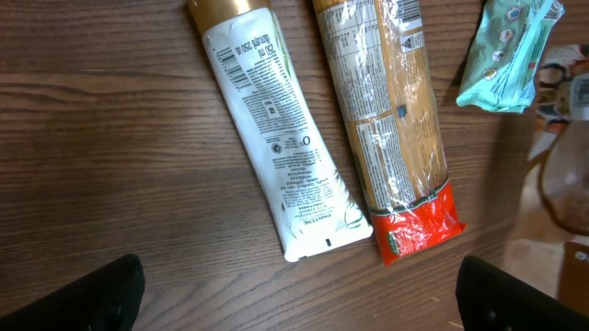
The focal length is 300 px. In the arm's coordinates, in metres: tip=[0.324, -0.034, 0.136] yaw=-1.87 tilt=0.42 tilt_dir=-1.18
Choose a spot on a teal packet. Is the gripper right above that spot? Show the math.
Teal packet: pixel (518, 22)
Spot straight below the gripper: (232, 175)
Gap right in the picture ~ 0.248 m
Gap up in the picture ~ 0.128 m
Picture right, in the arm's axes = (cos(yaw), sin(yaw)) = (cos(-1.87), sin(-1.87)) = (-0.295, -0.956)
Picture up, in the arm's axes = (-sin(yaw), cos(yaw)) = (0.956, -0.295)
Move = gap right * picture right + gap up * picture up = 0.248 * (-0.295, -0.956) + 0.128 * (0.956, -0.295) = (0.049, -0.275) m
New position = tip + move = (0.324, -0.034) + (0.049, -0.275) = (0.373, -0.309) m
Length of the move = sqrt(0.049**2 + (-0.275)**2) = 0.279 m
Lined up (within 0.02 m)? 0.279 >= 0.02, so no
